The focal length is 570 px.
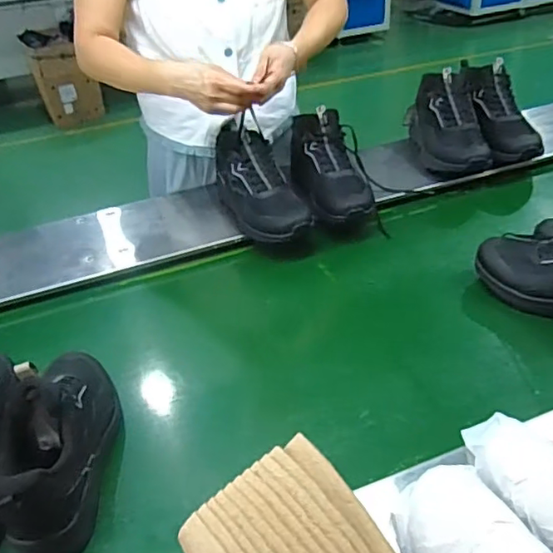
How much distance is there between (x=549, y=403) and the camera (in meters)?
0.689

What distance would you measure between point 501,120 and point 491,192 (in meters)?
0.154

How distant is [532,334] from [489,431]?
269 millimetres

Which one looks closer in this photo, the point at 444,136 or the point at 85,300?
the point at 85,300

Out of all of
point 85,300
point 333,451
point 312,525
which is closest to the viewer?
point 312,525

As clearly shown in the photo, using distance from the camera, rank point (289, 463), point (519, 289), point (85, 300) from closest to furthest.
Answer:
point (289, 463)
point (519, 289)
point (85, 300)

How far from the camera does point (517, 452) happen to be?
0.560 m

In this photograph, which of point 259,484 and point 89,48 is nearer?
point 259,484

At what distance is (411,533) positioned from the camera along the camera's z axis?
1.696 feet

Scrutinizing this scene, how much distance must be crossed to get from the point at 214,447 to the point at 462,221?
0.671m

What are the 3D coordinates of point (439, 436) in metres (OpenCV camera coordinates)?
(0.193, 0.189, 0.658)

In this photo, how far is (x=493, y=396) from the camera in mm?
708

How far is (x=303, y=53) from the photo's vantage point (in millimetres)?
1050

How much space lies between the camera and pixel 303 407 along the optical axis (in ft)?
2.387

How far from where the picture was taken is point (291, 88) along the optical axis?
46.30 inches

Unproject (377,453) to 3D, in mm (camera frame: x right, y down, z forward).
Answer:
(120, 209, 654)

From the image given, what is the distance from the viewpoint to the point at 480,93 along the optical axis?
3.931 ft

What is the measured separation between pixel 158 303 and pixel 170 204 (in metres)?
0.302

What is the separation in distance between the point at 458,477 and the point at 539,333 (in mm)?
339

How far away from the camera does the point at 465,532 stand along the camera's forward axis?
1.586 ft

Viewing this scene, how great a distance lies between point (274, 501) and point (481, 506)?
201mm

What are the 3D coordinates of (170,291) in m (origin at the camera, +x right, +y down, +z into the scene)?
(-0.183, 0.027, 0.977)

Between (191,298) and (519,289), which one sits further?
(191,298)
